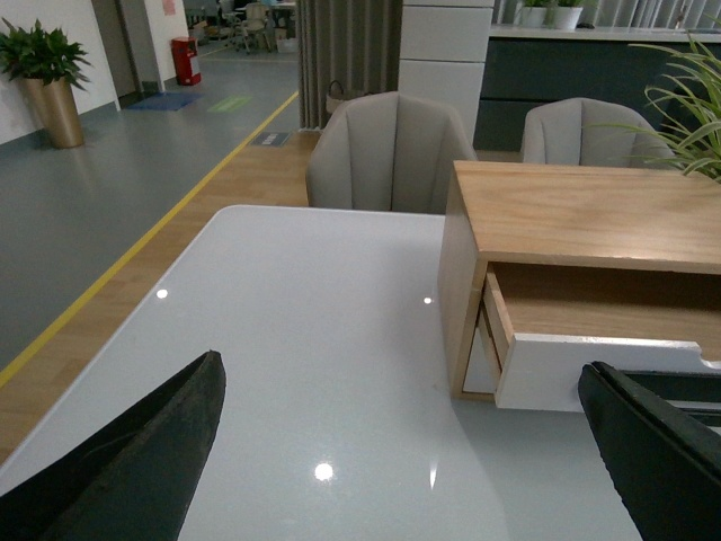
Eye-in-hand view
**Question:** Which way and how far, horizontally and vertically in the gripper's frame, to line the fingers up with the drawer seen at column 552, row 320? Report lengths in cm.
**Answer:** 18.5 centimeters to the right, then 19.3 centimeters down.

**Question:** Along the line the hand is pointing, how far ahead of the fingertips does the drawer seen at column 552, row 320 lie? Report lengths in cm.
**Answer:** ~28.8 centimeters.

